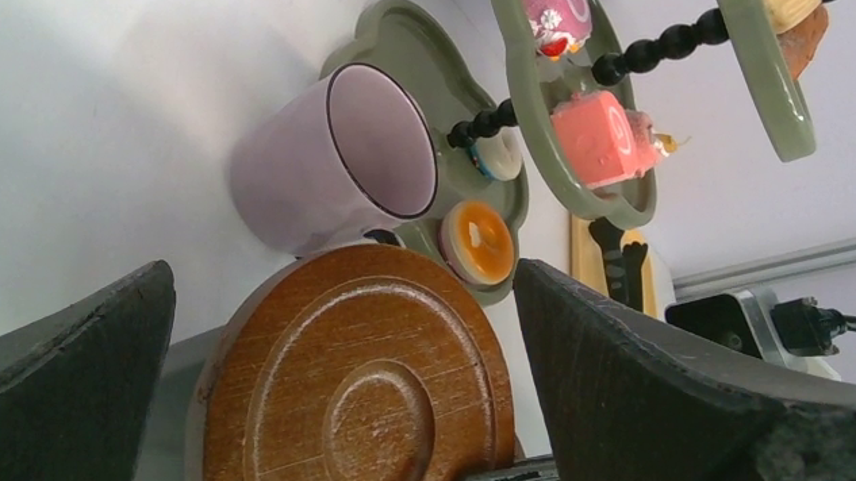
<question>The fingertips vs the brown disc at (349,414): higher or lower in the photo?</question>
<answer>higher</answer>
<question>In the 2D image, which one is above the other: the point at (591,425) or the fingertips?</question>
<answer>the fingertips</answer>
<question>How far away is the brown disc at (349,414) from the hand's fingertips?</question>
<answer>1.8 inches</answer>
